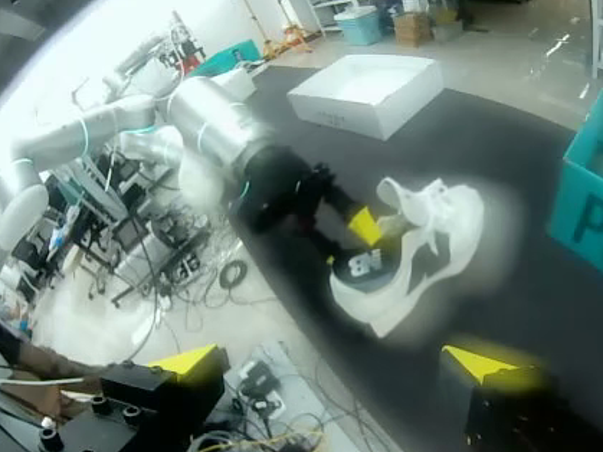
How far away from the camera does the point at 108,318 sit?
6.938 ft

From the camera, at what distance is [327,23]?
4286 millimetres

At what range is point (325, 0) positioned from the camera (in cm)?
405.3

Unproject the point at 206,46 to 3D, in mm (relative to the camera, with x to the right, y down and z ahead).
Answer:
(-1465, -2637, 3789)

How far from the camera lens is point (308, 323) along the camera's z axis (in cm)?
48.5

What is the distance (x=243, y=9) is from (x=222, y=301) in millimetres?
4295

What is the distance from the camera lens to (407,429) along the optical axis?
1.025ft

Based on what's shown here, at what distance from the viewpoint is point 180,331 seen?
5.459ft

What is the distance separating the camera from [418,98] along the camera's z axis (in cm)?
70.0

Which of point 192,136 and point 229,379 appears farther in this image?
point 229,379

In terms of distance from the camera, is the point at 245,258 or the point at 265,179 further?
the point at 245,258

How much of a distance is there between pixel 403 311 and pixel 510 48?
10.502 feet

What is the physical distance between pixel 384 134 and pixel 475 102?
272 mm

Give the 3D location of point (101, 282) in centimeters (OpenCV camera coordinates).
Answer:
(-201.1, 53.0, 252.0)

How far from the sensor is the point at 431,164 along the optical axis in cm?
58.4

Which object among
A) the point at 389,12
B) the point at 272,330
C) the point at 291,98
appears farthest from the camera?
the point at 389,12

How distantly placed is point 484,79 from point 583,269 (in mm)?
2292

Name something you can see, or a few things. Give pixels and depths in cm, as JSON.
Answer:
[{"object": "shoe", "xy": [425, 239], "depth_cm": 38.4}, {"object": "white shoebox", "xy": [364, 94], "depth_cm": 85.9}]
